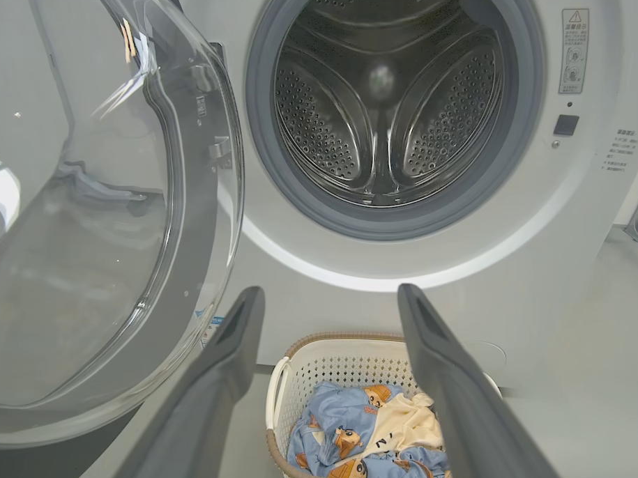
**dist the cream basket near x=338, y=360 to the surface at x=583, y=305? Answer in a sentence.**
The segment joining the cream basket near x=338, y=360 and the surface at x=583, y=305 has a length of 24.7 inches.

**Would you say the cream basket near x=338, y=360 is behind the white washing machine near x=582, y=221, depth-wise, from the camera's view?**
yep

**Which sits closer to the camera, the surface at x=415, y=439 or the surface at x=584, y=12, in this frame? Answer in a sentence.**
Checking the surface at x=415, y=439 against the surface at x=584, y=12, the one with less depth is the surface at x=584, y=12.

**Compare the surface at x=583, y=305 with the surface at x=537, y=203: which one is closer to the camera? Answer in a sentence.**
Of the surface at x=537, y=203 and the surface at x=583, y=305, the one nearer the lens is the surface at x=537, y=203.

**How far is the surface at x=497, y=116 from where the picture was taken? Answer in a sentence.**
The distance between the lens and the surface at x=497, y=116 is 14.5 inches.

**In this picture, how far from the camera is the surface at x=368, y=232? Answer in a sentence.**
The distance between the lens and the surface at x=368, y=232 is 17.4 inches.

